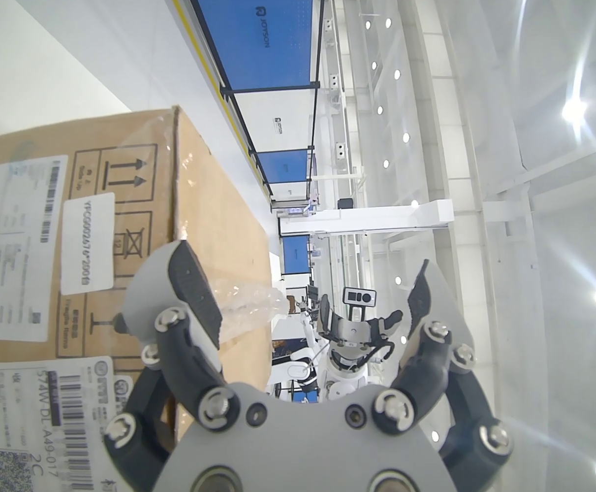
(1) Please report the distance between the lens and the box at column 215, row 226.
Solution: The camera is 0.17 m from the box at column 215, row 226.
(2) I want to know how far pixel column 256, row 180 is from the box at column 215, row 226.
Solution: Close to 4.66 m.
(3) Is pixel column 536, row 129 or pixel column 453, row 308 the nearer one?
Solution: Pixel column 453, row 308 is nearer the lens.
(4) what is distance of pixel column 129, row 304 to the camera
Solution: I'd say 0.08 m.
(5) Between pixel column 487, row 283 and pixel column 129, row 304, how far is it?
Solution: They're about 5.76 m apart.
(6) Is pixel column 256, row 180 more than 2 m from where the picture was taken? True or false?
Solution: True
